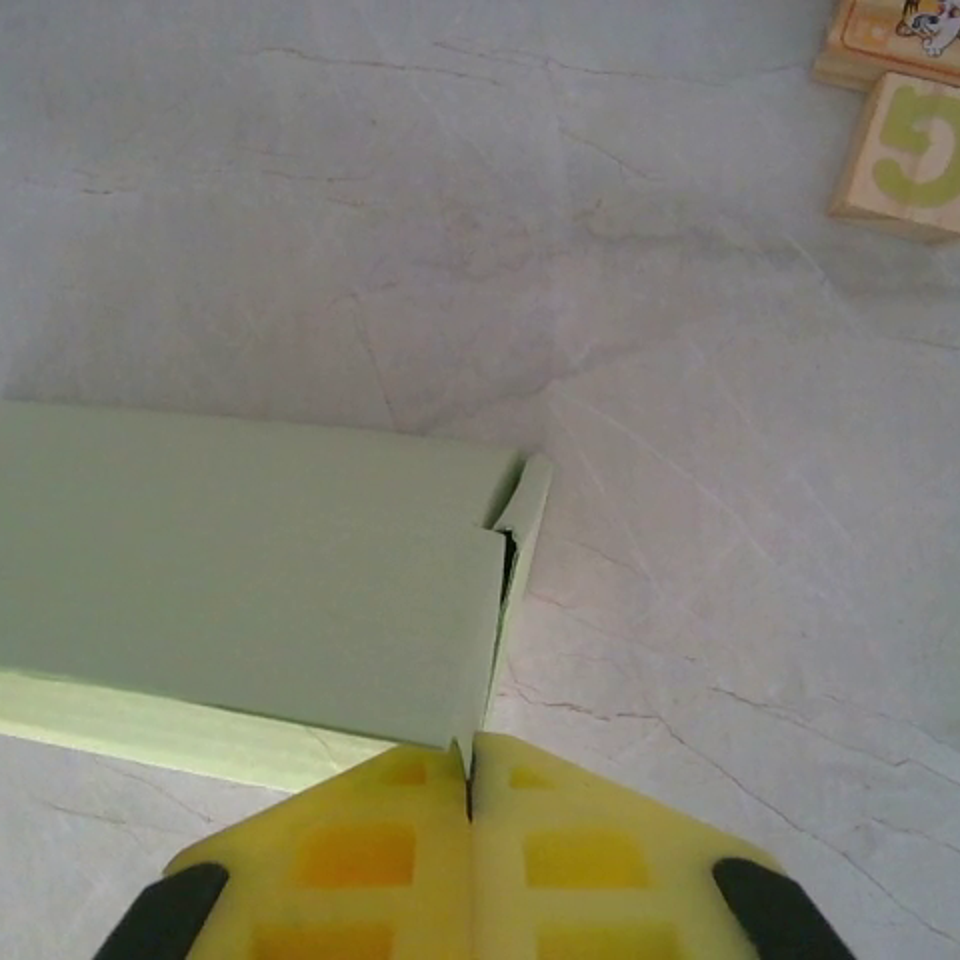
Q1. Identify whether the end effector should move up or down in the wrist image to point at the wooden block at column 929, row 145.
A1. Up in the wrist-cam view.

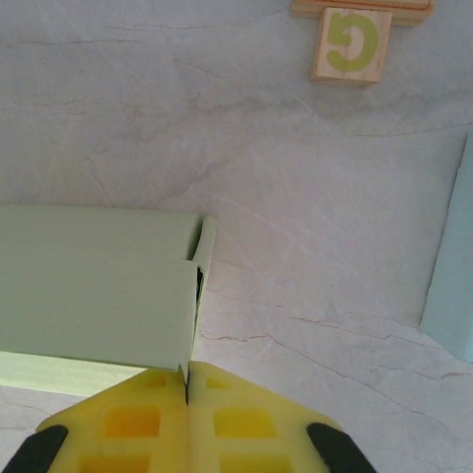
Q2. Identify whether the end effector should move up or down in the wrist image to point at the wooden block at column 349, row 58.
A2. Up in the wrist-cam view.

